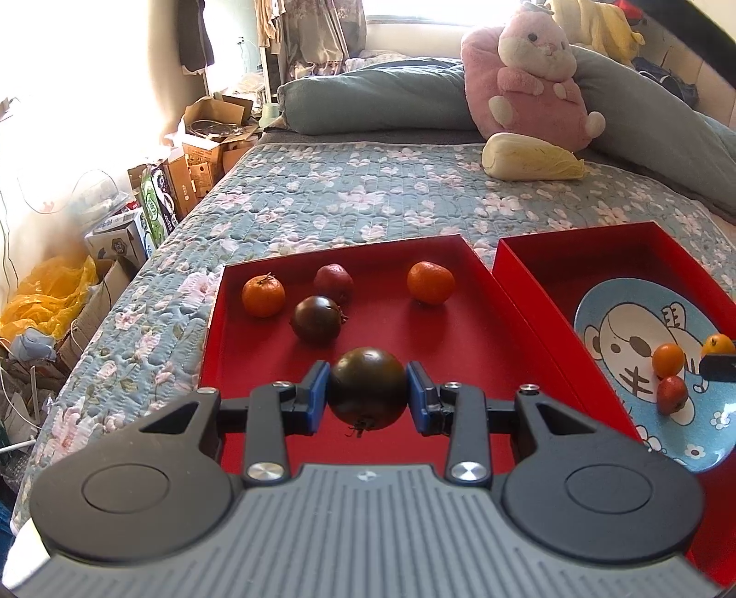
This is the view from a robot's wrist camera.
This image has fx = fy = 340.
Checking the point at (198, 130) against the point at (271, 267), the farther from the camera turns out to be the point at (198, 130).
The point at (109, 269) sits 33.2 inches from the camera.
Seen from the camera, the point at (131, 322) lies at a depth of 11.6 inches.
